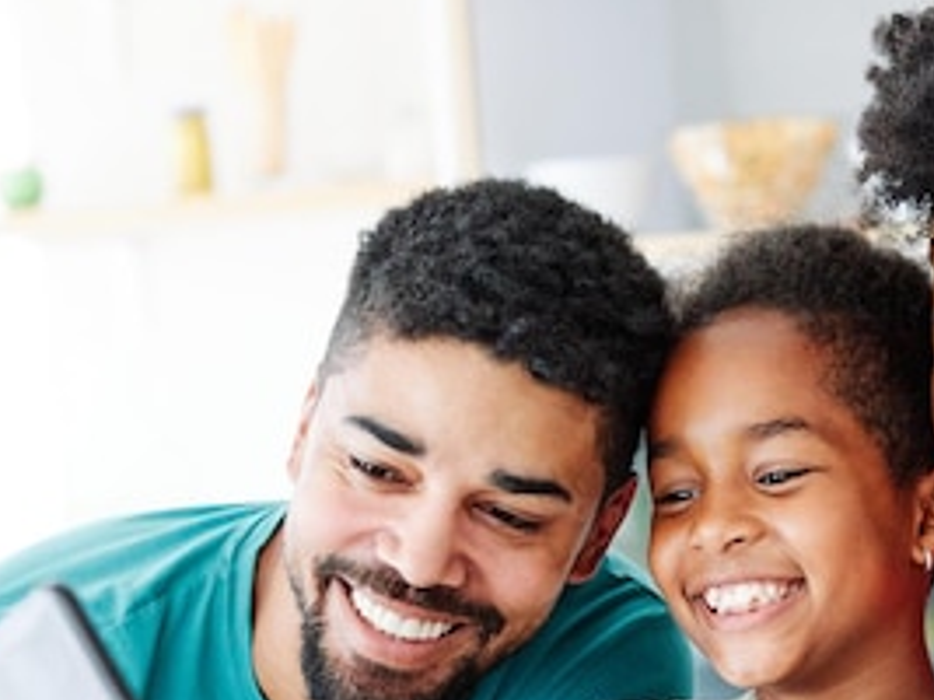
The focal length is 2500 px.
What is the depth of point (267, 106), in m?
3.654
